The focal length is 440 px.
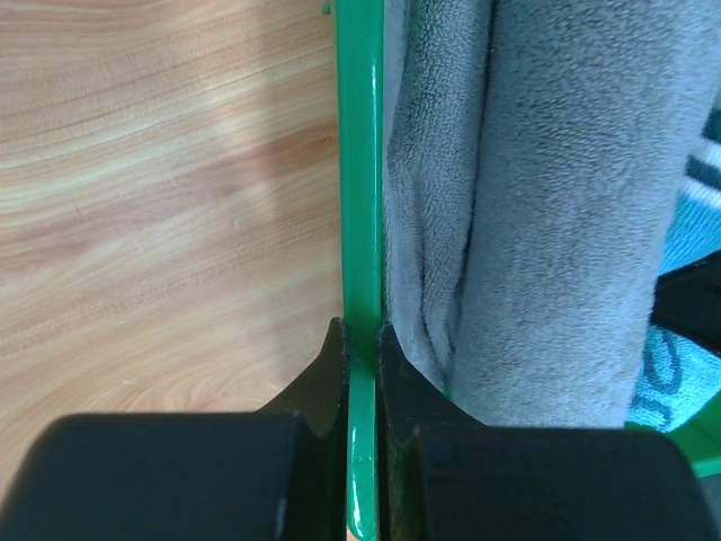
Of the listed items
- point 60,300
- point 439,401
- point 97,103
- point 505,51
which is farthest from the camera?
point 60,300

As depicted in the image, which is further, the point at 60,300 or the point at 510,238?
the point at 60,300

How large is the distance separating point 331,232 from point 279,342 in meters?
0.056

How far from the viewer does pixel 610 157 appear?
0.122 m

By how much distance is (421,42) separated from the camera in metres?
0.141

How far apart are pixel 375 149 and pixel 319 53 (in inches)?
2.76

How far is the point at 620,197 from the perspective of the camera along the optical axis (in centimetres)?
12.6

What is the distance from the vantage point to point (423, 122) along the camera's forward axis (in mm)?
150

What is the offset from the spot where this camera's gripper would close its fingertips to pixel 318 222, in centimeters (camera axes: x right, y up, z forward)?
(-2.0, 4.2, 3.4)

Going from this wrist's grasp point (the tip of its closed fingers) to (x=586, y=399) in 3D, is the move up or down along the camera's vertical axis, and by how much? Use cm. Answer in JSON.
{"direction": "down", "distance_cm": 2.4}

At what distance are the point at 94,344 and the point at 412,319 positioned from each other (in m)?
0.133

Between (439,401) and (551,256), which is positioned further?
(551,256)

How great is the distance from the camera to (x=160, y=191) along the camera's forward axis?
0.541 ft

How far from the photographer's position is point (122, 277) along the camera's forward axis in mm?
174

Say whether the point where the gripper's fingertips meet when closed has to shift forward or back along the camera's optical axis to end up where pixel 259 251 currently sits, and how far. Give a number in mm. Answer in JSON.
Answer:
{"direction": "forward", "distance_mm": 33}

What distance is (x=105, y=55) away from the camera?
14.5 centimetres

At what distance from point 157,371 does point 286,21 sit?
0.496 ft

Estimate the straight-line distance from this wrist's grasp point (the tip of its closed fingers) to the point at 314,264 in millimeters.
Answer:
52

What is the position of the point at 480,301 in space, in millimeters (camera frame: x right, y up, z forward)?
(40, -10, 157)

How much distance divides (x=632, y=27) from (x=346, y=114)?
7.6 cm

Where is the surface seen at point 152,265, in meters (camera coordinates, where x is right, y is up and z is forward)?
(-0.086, 0.003, 0.174)

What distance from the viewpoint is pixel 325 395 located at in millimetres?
86

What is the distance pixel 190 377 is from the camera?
197 millimetres

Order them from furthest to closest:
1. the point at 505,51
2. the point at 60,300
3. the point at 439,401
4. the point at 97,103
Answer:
the point at 60,300
the point at 97,103
the point at 505,51
the point at 439,401

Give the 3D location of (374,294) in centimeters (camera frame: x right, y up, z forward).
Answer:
(0.2, -0.6, 12.7)

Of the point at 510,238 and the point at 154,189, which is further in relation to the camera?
the point at 154,189

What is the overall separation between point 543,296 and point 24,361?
20.2 cm
